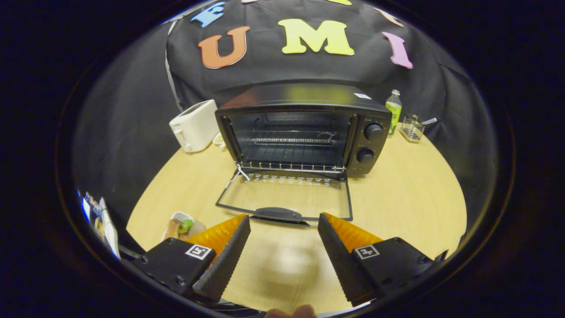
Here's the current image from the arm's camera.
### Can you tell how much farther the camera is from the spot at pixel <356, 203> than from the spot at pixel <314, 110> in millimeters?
52 mm

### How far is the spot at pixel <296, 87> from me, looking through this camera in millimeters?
335 mm

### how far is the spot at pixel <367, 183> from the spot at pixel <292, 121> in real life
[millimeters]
329 mm

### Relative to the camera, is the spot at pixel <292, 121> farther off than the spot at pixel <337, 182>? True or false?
True

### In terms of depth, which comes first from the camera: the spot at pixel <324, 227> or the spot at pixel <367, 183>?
The spot at pixel <324, 227>

